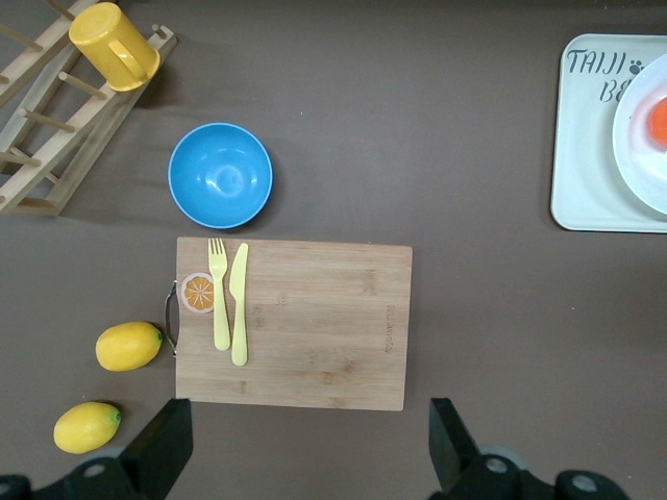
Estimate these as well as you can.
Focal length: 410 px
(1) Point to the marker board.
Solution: I can't see the marker board here.
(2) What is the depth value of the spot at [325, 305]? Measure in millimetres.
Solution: Estimated at 568mm.
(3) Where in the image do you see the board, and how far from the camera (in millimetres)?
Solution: [292, 323], 570mm
